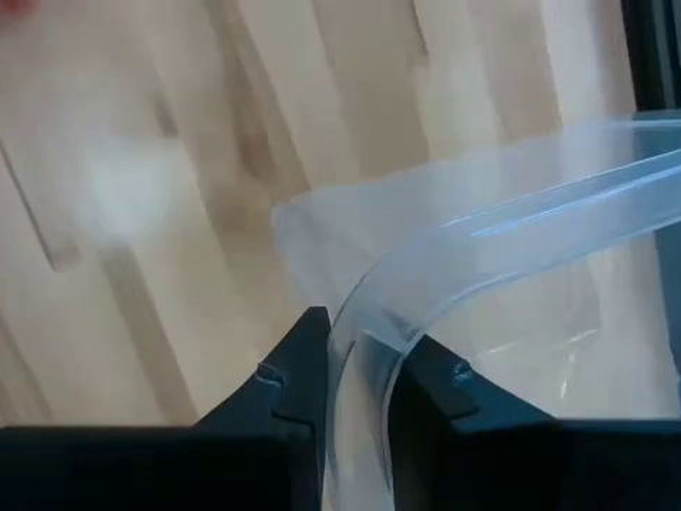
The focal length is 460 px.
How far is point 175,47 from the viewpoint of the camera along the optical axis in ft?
0.753

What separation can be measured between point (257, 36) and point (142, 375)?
0.196 m

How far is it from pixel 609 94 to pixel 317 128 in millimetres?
185

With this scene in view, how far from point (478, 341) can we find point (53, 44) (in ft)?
0.960

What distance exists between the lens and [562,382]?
0.321 meters

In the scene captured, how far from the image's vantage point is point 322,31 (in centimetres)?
24.6

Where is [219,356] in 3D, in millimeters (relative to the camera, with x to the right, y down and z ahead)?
(-70, 59, 262)

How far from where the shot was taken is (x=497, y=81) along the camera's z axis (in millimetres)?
275

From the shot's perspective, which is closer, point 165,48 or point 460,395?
point 460,395

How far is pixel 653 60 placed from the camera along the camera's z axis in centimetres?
29.4

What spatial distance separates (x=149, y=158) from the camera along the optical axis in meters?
0.235

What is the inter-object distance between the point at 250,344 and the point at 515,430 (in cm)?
23.5

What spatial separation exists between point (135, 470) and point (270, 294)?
0.230 m

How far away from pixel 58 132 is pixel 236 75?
9.5 cm

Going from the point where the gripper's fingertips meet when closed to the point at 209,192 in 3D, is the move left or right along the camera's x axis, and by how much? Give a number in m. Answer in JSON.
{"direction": "left", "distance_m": 0.074}

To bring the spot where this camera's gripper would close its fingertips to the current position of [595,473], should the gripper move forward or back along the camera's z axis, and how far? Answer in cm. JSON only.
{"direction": "back", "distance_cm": 7.2}

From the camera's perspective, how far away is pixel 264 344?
0.876 ft

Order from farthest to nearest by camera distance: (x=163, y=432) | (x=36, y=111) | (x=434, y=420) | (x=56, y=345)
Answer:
1. (x=56, y=345)
2. (x=36, y=111)
3. (x=434, y=420)
4. (x=163, y=432)

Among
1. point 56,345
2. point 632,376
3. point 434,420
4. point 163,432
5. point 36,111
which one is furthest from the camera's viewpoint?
point 632,376

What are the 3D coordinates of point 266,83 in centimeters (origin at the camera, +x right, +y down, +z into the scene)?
(-4.0, -9.2, 24.4)

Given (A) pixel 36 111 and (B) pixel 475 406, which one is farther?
(A) pixel 36 111

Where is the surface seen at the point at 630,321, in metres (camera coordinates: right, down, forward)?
(0.197, 0.045, 0.326)

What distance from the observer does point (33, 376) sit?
23.9 centimetres

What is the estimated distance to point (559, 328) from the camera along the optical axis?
0.314m

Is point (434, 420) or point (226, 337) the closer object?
point (434, 420)

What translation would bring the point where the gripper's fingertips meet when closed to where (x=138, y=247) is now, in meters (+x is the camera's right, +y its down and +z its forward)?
(-0.112, -0.022, 0.131)

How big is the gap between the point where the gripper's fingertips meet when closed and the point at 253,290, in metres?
0.160
